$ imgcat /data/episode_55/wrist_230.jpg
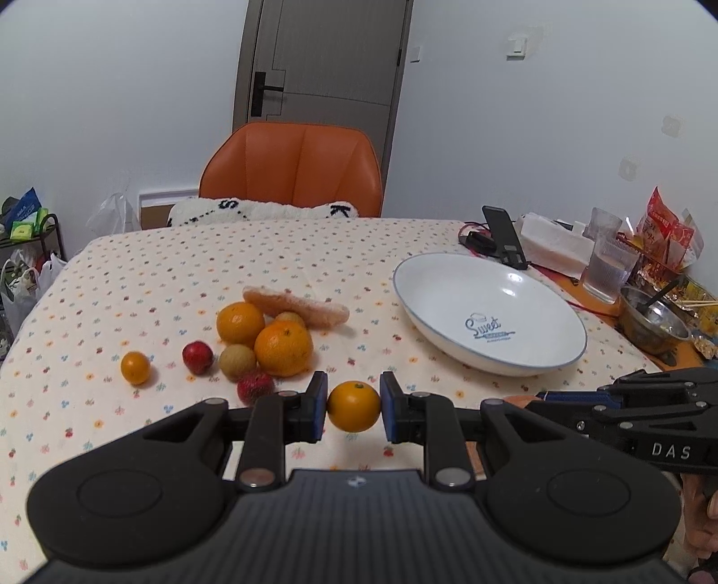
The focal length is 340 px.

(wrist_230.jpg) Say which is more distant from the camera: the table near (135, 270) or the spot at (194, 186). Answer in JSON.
{"answer": "spot at (194, 186)"}
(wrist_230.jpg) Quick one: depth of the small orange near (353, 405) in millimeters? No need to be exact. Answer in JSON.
{"answer_mm": 130}
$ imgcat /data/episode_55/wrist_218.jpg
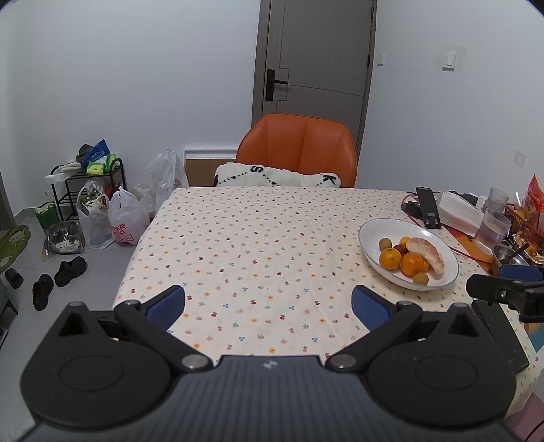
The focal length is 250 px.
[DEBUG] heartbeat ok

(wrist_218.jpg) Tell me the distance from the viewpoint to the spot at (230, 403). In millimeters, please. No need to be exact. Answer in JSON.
{"answer_mm": 44}
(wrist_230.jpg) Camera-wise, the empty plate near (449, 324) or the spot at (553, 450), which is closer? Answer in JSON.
{"answer": "spot at (553, 450)"}
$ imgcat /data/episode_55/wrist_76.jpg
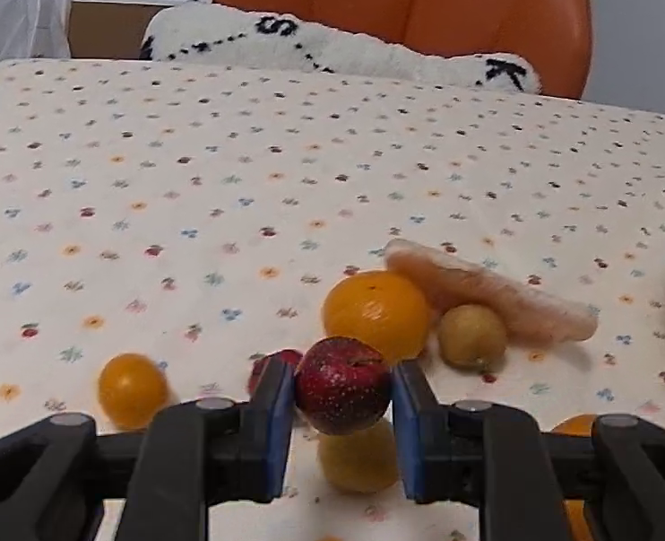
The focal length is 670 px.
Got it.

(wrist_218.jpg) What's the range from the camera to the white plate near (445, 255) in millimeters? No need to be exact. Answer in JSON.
{"answer_mm": 403}
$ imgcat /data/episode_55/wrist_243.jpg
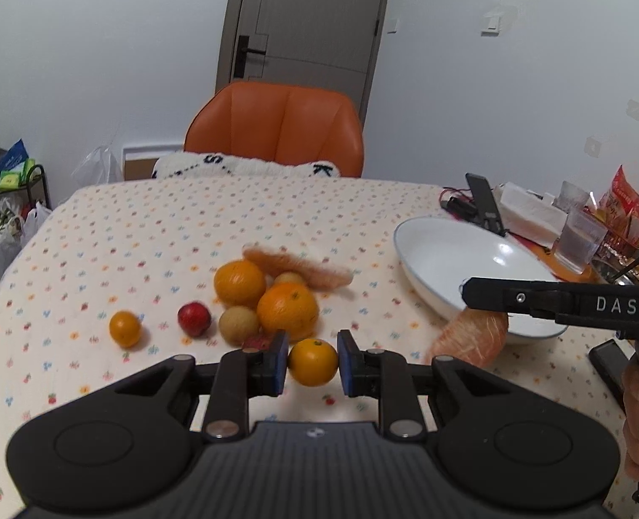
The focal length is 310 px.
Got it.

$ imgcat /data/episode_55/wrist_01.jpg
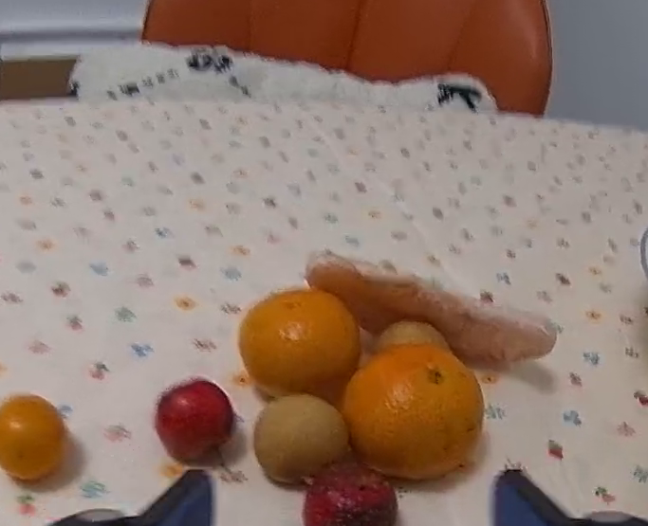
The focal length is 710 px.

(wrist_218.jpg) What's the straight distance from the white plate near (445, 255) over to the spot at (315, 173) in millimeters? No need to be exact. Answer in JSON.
{"answer_mm": 661}
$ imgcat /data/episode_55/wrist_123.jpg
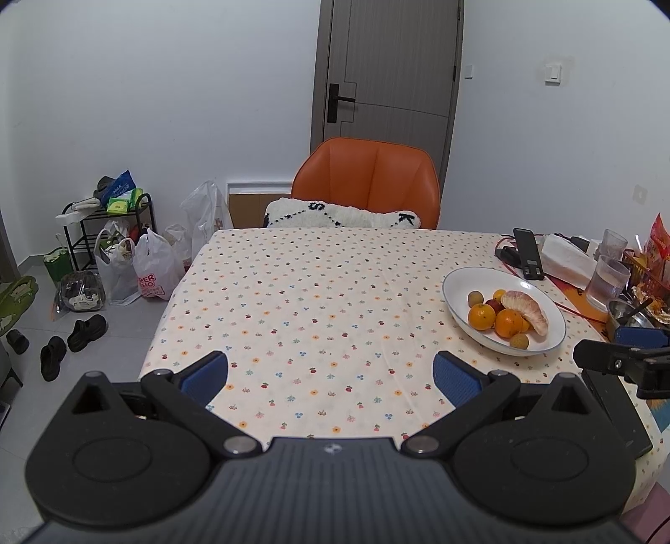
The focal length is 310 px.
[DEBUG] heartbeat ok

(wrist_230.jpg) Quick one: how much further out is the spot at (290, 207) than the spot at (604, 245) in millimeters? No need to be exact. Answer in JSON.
{"answer_mm": 362}
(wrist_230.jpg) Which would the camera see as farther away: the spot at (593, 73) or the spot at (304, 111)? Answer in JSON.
{"answer": "spot at (304, 111)"}
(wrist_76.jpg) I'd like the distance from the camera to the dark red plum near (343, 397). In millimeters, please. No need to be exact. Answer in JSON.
{"answer_mm": 147}
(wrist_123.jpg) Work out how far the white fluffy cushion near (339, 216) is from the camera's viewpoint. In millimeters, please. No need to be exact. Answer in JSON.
{"answer_mm": 925}
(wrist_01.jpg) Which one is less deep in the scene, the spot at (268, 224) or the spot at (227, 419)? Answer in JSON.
{"answer": "spot at (227, 419)"}
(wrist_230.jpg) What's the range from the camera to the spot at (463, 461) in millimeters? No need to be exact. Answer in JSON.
{"answer_mm": 66}
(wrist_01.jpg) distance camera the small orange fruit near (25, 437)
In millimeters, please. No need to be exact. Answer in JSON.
{"answer_mm": 181}
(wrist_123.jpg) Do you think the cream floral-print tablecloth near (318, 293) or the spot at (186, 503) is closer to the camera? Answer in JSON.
{"answer": "spot at (186, 503)"}
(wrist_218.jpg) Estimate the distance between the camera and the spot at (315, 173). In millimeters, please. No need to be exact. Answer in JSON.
{"answer_mm": 985}
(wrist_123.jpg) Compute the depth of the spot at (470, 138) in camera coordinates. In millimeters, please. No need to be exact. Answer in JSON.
{"answer_mm": 1557}
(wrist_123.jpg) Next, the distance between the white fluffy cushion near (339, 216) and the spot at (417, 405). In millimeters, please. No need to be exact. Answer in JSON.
{"answer_mm": 706}
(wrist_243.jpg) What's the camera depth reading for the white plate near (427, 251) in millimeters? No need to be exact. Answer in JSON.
{"answer_mm": 335}
